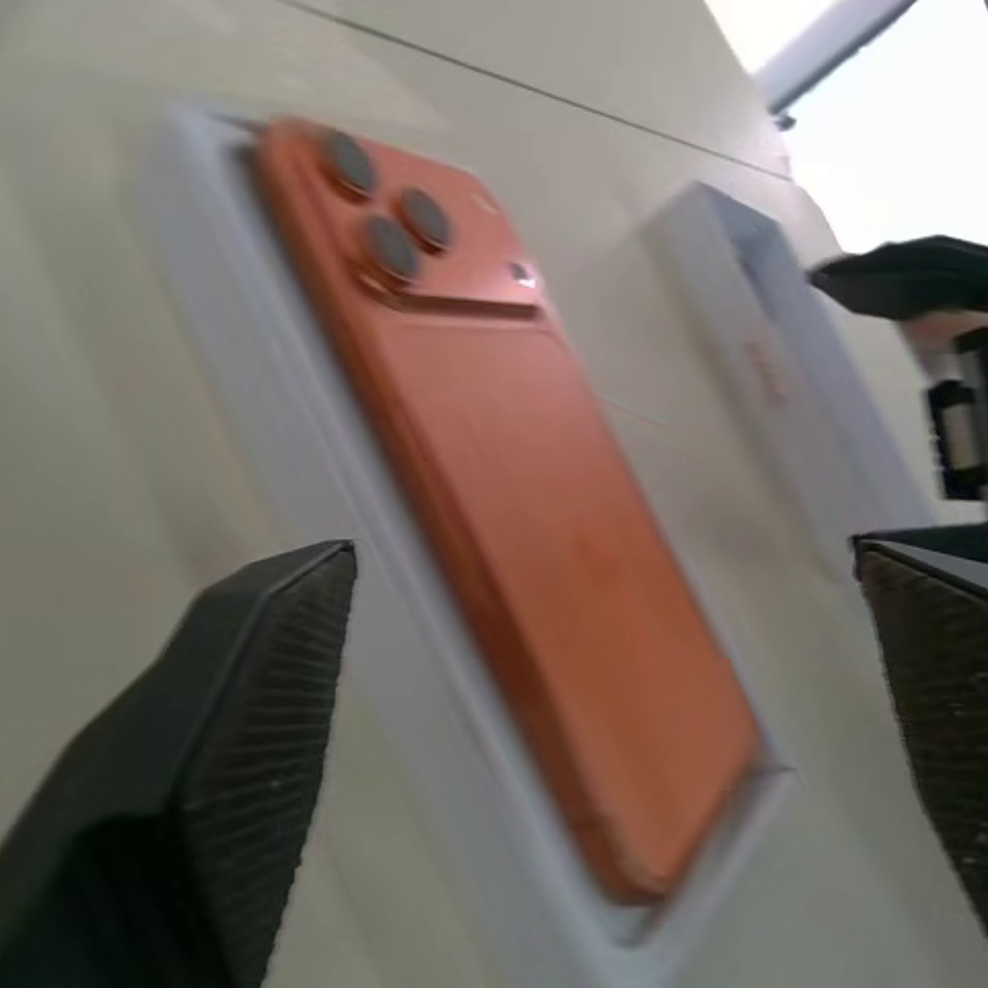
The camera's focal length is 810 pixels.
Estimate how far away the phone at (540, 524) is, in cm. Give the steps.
Real size ≈ 15.8 cm
Opposite edges: (348, 134), (699, 847)
Size in the image = √((699 − 348)² + (847 − 134)²) = 795 px
Distance from the camera = focal length × real size / size in the image = 810 × 15.8 / 795 = 16.1 cm
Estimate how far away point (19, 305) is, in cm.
13.0
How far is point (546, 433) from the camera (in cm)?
17.9
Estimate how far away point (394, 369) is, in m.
0.146
